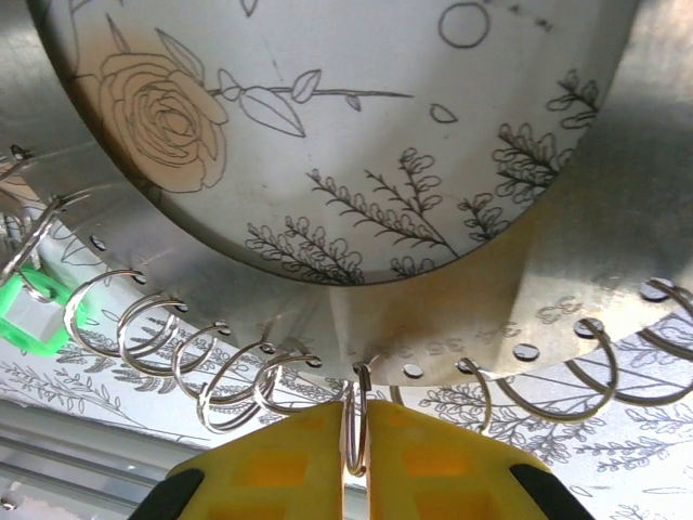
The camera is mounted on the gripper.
What's the z-distance of the green plastic tag from the camera? (in millimeters) About 123 mm from the camera.
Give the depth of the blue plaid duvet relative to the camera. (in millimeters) There isn't a blue plaid duvet in this view.
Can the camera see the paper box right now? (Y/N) N.
